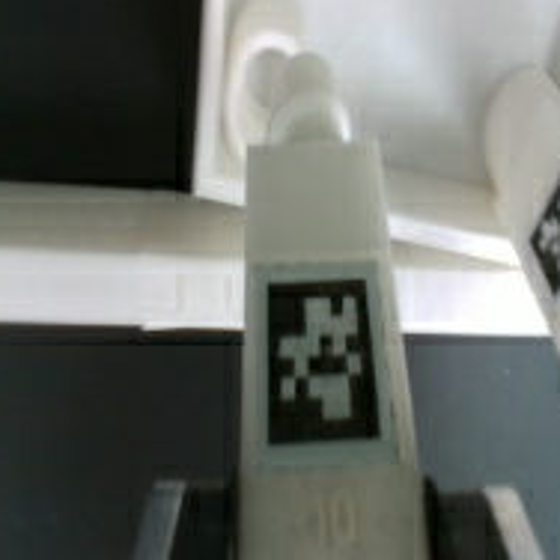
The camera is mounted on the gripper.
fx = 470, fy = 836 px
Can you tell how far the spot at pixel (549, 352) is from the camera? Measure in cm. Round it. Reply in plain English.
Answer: Its depth is about 26cm.
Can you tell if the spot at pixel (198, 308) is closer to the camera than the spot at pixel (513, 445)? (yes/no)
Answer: Yes
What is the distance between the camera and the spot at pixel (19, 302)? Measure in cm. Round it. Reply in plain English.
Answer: I'd estimate 20cm.
